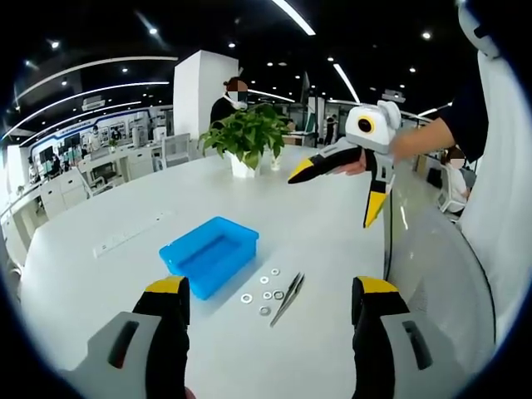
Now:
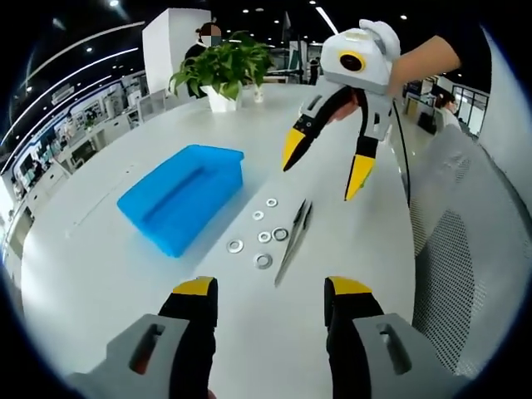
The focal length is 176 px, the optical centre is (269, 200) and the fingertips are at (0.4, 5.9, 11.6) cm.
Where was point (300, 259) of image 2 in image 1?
[290, 312]
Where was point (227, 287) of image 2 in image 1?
[238, 324]
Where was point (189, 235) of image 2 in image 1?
[213, 286]
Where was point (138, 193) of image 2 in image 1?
[175, 247]
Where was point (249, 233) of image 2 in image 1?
[257, 291]
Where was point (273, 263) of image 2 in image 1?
[270, 313]
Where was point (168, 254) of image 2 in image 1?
[197, 296]
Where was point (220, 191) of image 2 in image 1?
[239, 260]
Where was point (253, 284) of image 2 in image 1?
[256, 326]
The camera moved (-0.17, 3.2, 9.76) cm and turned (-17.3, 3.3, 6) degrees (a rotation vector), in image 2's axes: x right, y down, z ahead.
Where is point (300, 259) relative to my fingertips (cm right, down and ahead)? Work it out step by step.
Match in image 1: (290, 312)
Lens distortion: too large to triangulate
Estimated depth ≈ 17.4 cm
Right of the camera ≈ 3.2 cm
Down from the camera ≈ 6.2 cm
From the fingertips = (right, down, depth) - fingertips = (3.2, 6.2, 17.4) - (0.4, 5.9, 11.6) = (2.8, 0.3, 5.8) cm
Between the fingers? no
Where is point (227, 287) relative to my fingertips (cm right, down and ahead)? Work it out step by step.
Match in image 1: (238, 324)
Lens distortion: too large to triangulate
Estimated depth ≈ 15.3 cm
Right of the camera ≈ -4.1 cm
Down from the camera ≈ 8.5 cm
From the fingertips = (right, down, depth) - fingertips = (-4.1, 8.5, 15.3) - (0.4, 5.9, 11.6) = (-4.5, 2.6, 3.7) cm
Between the fingers? no
